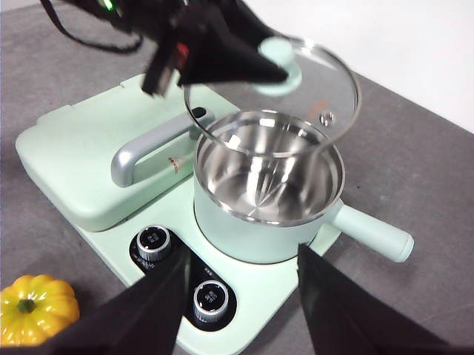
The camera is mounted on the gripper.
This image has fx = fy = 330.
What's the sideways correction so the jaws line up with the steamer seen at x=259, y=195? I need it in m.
right 0.018 meters
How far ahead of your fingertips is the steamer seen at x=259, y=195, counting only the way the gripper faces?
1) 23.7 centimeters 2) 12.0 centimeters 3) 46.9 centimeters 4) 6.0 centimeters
1
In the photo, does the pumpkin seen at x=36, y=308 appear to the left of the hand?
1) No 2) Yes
2
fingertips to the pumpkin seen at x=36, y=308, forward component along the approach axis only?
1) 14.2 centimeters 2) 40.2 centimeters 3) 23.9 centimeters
1
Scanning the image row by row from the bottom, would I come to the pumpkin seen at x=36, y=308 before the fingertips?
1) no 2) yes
2
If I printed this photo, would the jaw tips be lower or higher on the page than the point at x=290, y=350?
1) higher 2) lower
1
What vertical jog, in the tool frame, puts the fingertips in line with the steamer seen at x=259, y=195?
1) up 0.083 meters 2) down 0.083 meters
2
